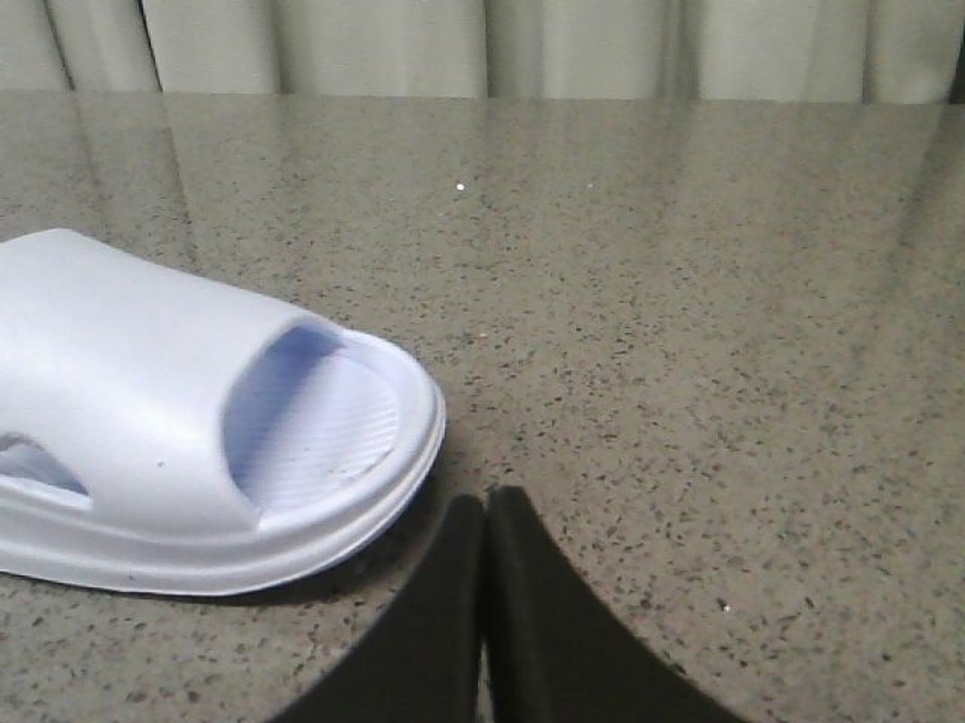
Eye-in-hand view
Does the hand's line of travel pass the slipper at a distance of 2 in or less? True or false?
false

Tell me whether the jaws would still fall short of the slipper once pushed 0.8 in along their axis. True or false?
true

